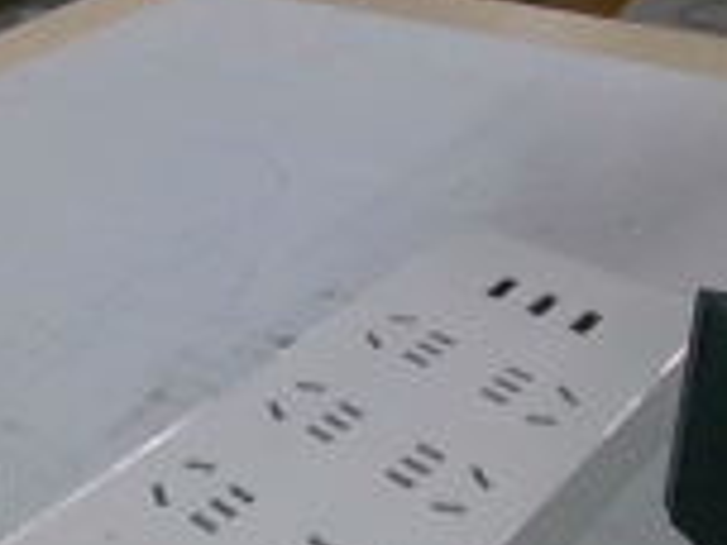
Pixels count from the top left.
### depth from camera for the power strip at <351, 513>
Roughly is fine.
240 millimetres

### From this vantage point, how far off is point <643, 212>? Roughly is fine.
433 millimetres

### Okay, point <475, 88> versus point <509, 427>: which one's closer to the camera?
Point <509, 427>

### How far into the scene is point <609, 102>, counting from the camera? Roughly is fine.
526 millimetres

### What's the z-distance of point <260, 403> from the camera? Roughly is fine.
272 millimetres

